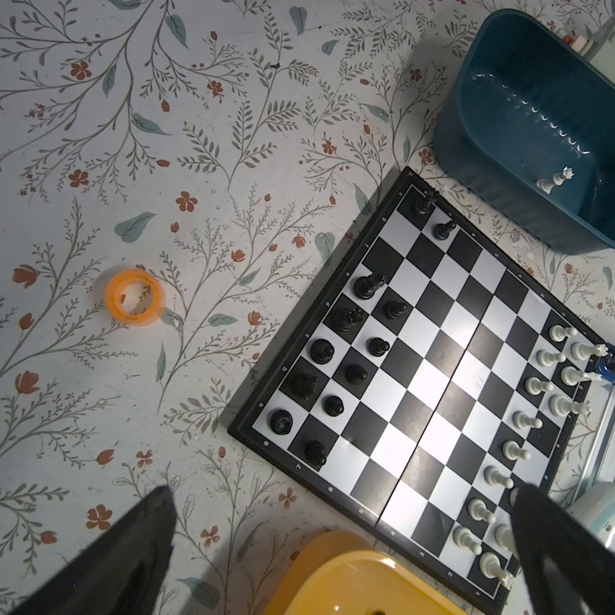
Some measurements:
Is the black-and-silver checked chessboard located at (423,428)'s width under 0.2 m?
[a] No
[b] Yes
a
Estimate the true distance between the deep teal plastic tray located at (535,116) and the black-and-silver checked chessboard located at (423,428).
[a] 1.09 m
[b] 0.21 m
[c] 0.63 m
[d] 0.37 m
d
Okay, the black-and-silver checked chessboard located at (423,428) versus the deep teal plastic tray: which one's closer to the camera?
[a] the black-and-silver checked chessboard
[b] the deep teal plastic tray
a
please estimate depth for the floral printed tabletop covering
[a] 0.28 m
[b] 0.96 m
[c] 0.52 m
a
